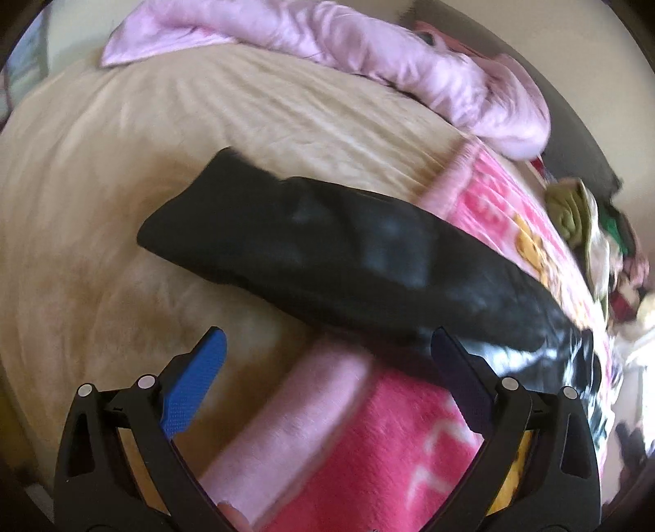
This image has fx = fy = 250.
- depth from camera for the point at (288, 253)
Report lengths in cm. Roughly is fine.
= 13
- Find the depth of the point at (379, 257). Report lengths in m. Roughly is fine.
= 0.16
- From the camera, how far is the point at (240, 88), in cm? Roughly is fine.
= 27
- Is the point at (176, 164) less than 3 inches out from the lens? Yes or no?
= No
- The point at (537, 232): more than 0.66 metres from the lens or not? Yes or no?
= No
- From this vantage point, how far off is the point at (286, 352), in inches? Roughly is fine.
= 5
